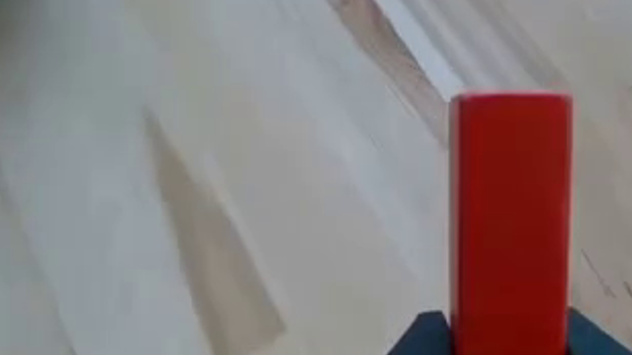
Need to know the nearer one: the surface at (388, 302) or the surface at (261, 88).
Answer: surface at (388, 302)
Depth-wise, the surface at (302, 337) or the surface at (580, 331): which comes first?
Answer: surface at (580, 331)
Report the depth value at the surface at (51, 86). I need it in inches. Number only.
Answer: 12.8
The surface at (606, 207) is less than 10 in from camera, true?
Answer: yep
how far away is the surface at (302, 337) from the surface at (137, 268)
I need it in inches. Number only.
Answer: 3.1
